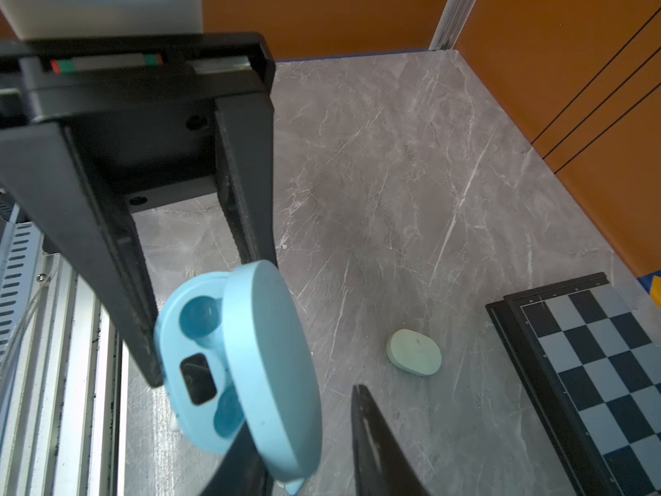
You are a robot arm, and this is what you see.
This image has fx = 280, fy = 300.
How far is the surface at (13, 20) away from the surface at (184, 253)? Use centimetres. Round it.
32 cm
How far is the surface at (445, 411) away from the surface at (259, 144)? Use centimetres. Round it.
35 cm
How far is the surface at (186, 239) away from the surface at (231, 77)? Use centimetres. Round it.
32 cm
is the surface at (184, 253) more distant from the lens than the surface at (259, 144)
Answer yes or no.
yes
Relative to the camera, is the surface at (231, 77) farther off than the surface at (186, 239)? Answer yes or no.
no
